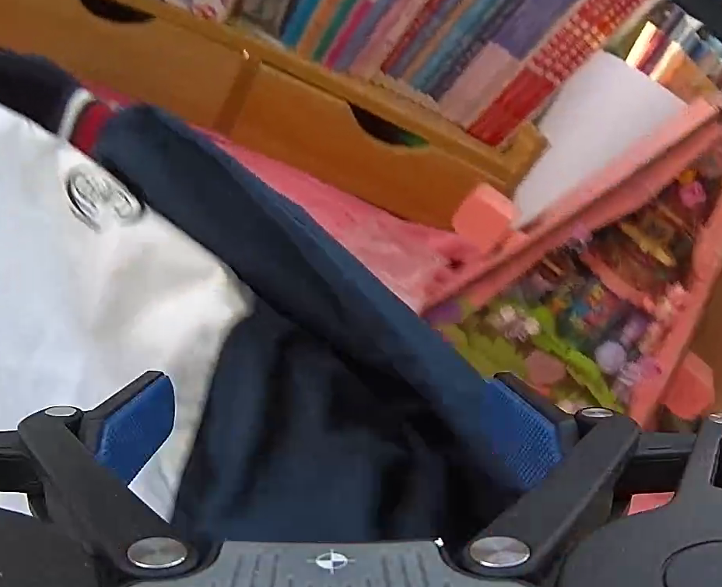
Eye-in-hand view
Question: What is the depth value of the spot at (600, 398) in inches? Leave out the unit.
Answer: 14

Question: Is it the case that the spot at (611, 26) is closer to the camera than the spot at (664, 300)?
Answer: No

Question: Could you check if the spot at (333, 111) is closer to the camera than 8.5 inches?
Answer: No

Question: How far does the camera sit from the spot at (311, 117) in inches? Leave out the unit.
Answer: 17

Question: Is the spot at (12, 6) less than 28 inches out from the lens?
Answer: Yes

